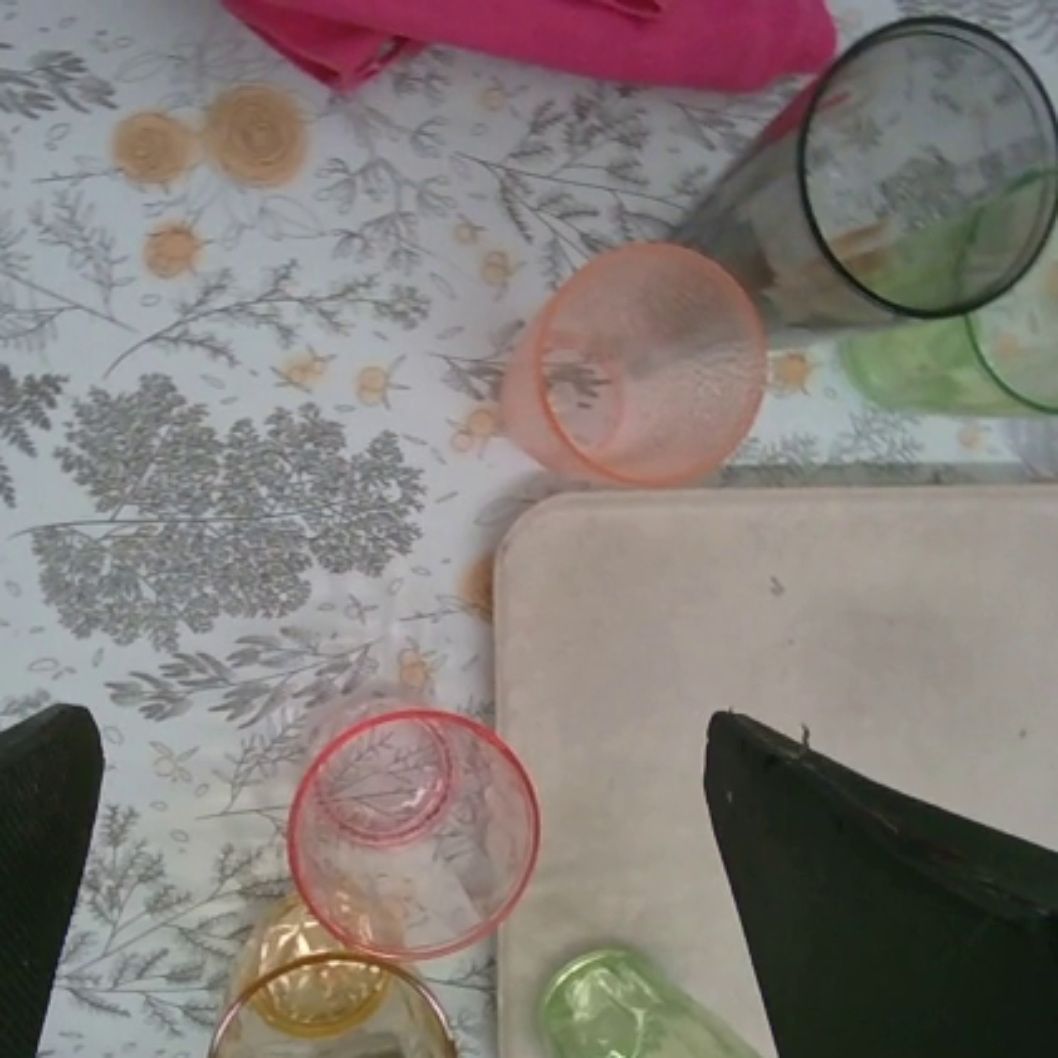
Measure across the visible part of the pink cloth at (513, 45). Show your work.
True span: about 22.8 cm
Edges: (270, 45), (833, 45)
Apparent span = 833 - 270 = 563 px
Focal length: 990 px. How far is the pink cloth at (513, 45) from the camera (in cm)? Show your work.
Distance from the camera = focal length * true span / apparent span = 990 * 22.8 / 563 = 40.1 cm
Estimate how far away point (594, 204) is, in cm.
40.4
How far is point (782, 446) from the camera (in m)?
0.424
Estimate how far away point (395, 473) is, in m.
0.402
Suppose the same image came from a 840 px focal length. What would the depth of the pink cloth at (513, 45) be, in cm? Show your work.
Distance from the camera = focal length * true span / apparent span = 840 * 22.8 / 563 = 34.0 cm
